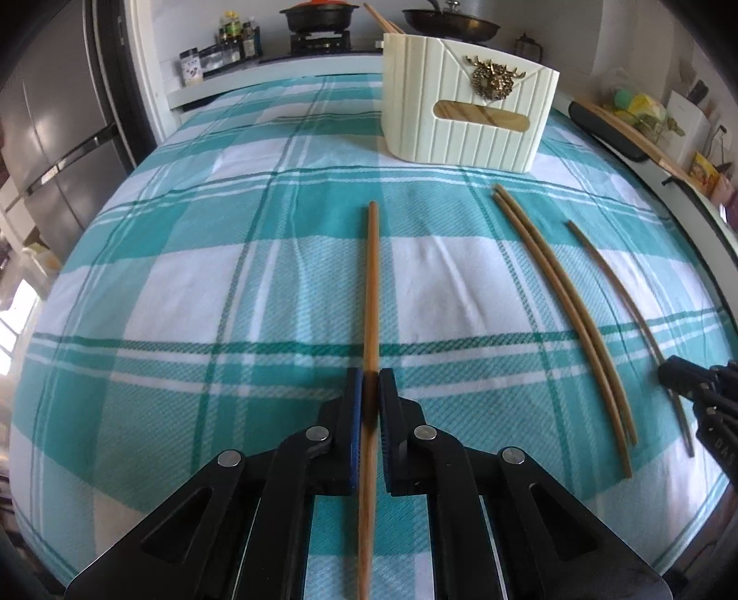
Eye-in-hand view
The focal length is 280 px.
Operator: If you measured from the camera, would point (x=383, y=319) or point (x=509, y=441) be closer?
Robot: Point (x=509, y=441)
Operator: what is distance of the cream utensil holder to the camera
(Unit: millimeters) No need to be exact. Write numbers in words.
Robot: Two hundred fourteen millimetres
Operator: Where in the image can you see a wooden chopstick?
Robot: (x=373, y=286)
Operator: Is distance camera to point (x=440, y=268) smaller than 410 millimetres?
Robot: Yes
